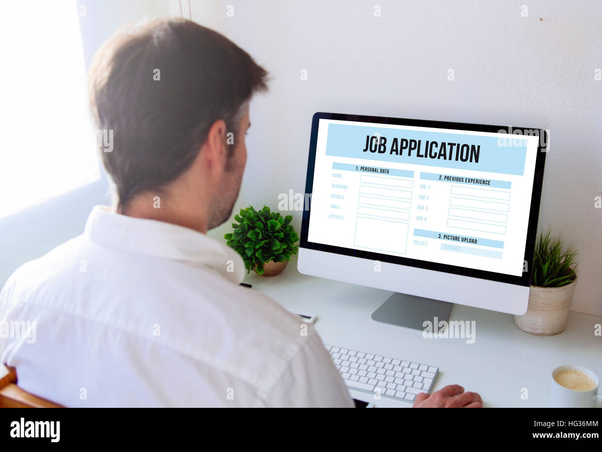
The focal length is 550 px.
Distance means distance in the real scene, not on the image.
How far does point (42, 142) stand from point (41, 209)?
155 mm

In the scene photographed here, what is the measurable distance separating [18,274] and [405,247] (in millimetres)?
807

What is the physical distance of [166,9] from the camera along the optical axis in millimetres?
1597

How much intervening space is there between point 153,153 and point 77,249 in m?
0.17

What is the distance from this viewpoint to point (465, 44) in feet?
4.22

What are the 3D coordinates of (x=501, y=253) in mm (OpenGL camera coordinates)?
(431, -59, -1179)

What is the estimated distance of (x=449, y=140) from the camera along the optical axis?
1.21 metres

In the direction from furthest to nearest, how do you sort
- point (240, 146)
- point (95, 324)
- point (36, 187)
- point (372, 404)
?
point (36, 187) → point (372, 404) → point (240, 146) → point (95, 324)

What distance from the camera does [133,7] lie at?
1.47 metres

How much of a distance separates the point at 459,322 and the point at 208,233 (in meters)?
0.81

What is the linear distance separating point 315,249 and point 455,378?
460 mm

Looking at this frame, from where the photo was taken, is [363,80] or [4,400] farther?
[363,80]

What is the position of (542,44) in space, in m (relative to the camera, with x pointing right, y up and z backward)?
(0.53, 0.40, -1.21)

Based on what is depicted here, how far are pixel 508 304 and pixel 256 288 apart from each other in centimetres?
64

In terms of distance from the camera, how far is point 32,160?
4.06 ft

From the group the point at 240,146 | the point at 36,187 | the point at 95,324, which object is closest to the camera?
the point at 95,324

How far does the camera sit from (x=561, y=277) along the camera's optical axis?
1211 mm

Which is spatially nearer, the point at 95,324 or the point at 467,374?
the point at 95,324

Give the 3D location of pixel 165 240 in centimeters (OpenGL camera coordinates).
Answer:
(-18, -2, -73)

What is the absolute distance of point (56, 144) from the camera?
1.30m

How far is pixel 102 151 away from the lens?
2.59 ft

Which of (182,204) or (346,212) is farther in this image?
(346,212)

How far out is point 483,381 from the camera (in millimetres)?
1085
